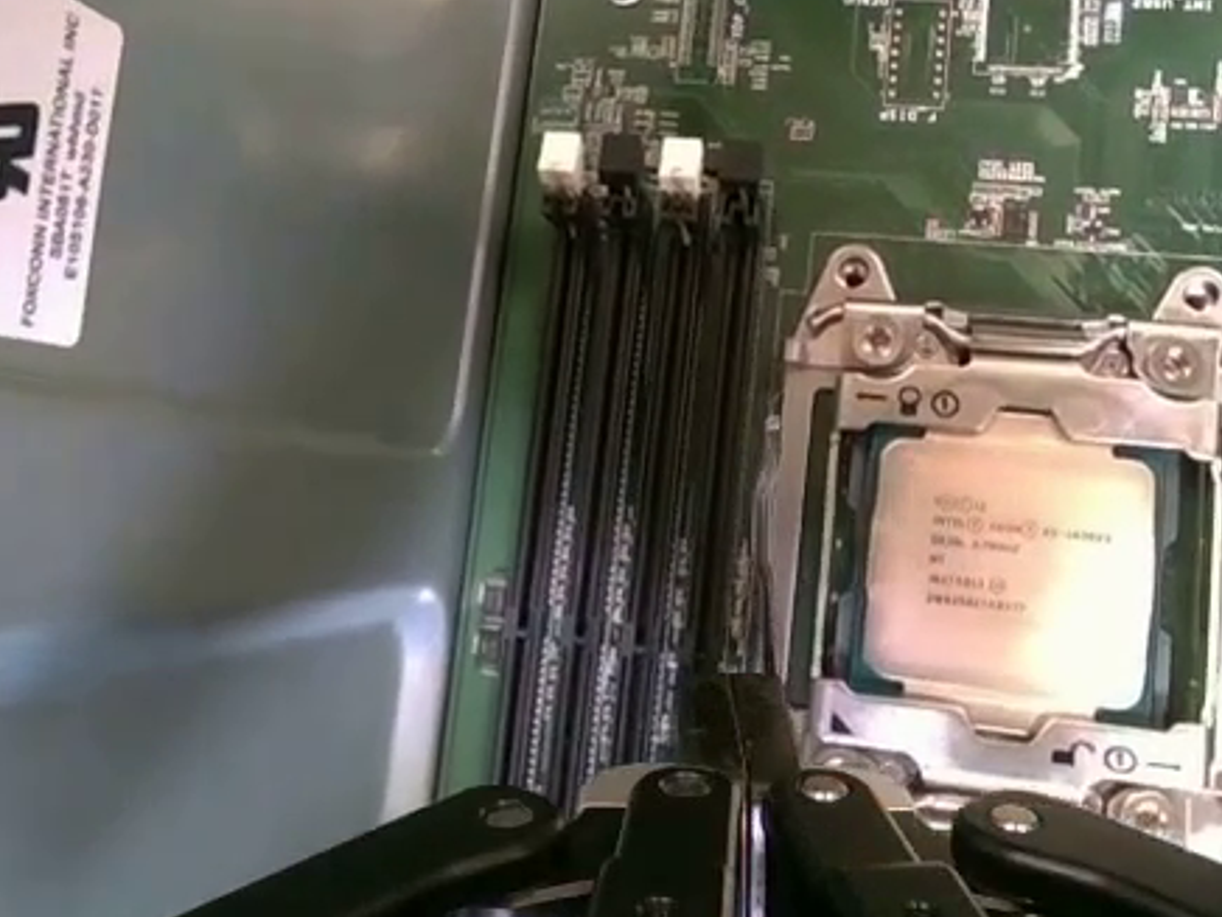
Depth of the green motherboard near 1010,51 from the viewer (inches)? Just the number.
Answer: 7.5
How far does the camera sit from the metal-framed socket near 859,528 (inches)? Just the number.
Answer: 7.0
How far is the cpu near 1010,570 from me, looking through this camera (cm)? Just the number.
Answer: 17.1
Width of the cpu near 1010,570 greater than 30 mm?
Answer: yes
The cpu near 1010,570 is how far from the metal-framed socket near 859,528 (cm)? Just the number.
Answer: 2.4
